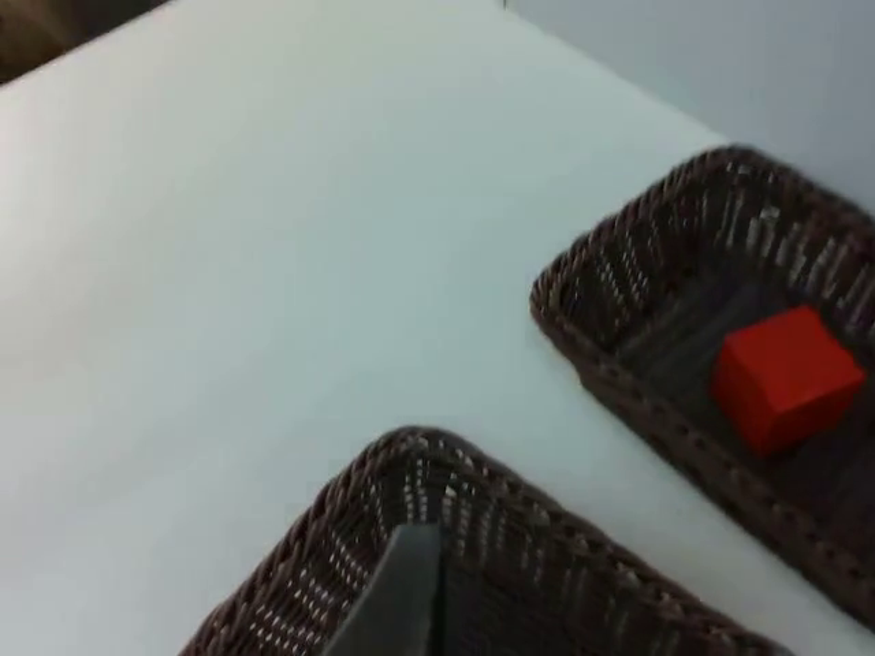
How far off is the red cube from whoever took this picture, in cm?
about 42.1 centimetres
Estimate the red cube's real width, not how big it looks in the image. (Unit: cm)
about 6.9 centimetres
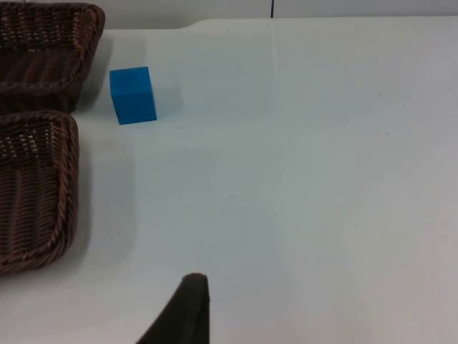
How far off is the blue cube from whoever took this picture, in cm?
about 53.0 centimetres
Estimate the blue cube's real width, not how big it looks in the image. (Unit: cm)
about 4.8 centimetres
